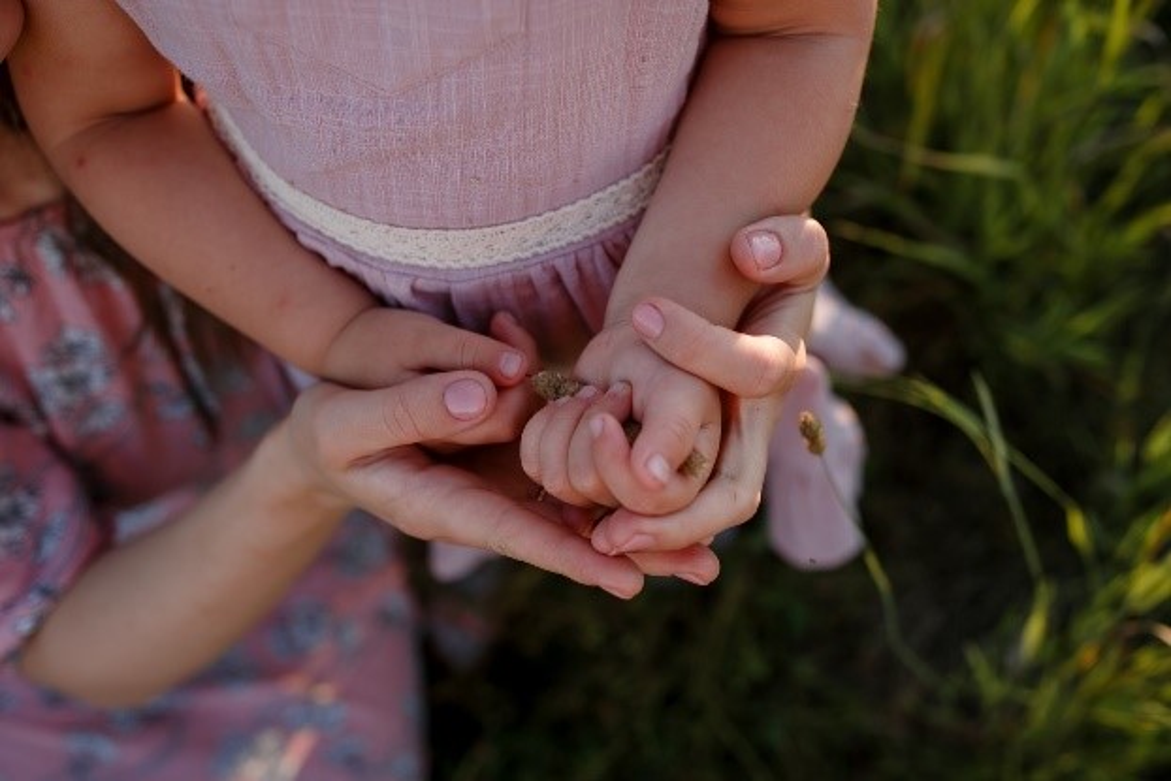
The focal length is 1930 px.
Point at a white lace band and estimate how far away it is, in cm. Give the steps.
Location: (452, 239)
Edges: (264, 194), (637, 213)
Size in pixels = √((637 - 264)² + (213 - 194)²) = 373 px
True size ≈ 15.5 cm
Distance = focal length · true size / size in pixels = 1930 · 15.5 / 373 = 80.2 cm
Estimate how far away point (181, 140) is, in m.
0.804
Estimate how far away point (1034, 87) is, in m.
1.065
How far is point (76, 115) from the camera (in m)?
0.784
